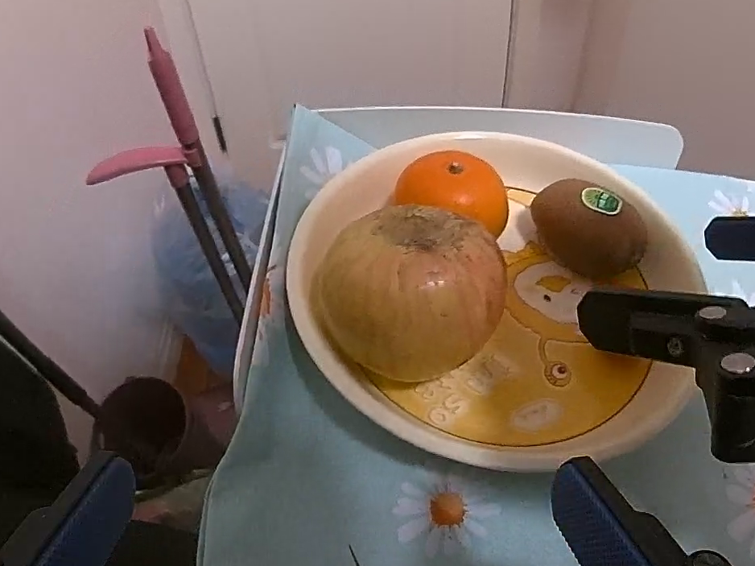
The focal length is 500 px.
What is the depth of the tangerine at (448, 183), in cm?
24.3
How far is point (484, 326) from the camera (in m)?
0.17
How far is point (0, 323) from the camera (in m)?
0.34
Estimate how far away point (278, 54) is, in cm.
107.3
